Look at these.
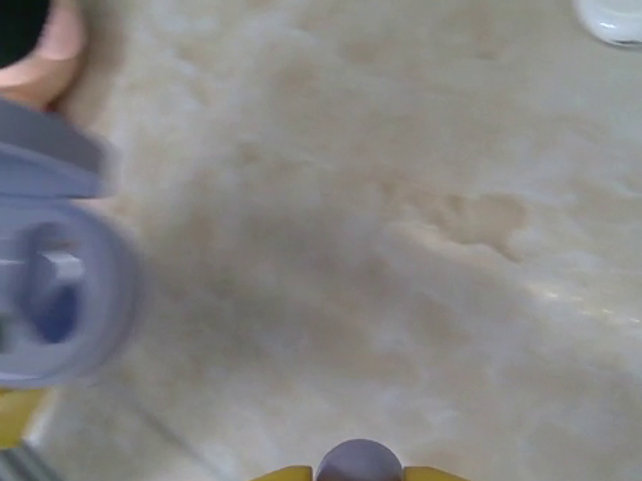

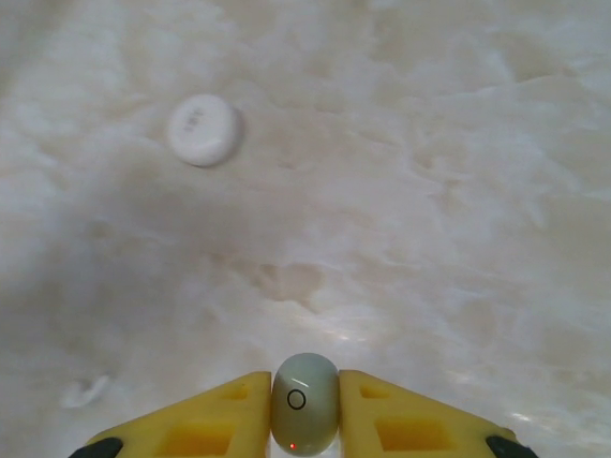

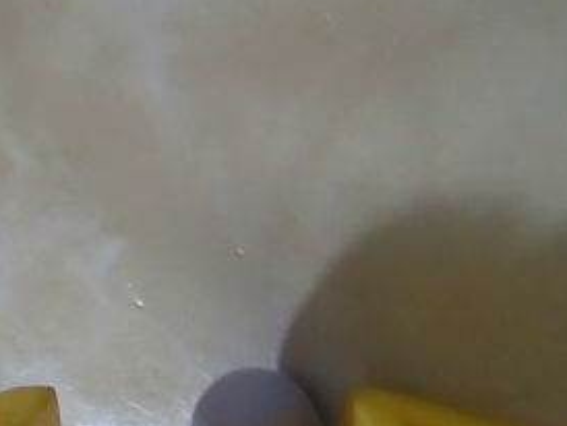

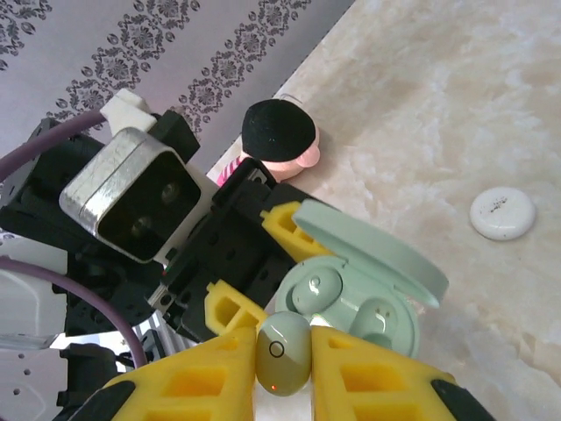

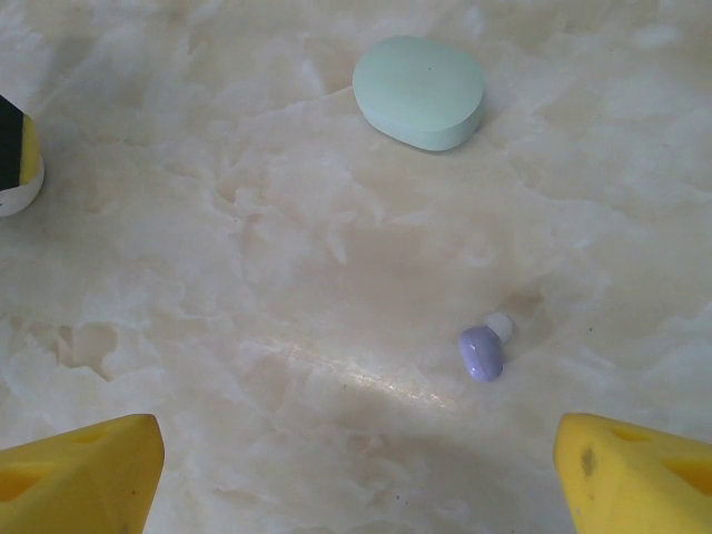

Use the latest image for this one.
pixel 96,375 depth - 223 mm
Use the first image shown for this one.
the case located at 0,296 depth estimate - 116 mm
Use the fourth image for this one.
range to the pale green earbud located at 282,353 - 85 mm
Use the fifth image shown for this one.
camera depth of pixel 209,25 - 256 mm
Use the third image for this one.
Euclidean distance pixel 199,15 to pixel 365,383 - 46 mm
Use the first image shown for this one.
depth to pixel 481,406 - 246 mm
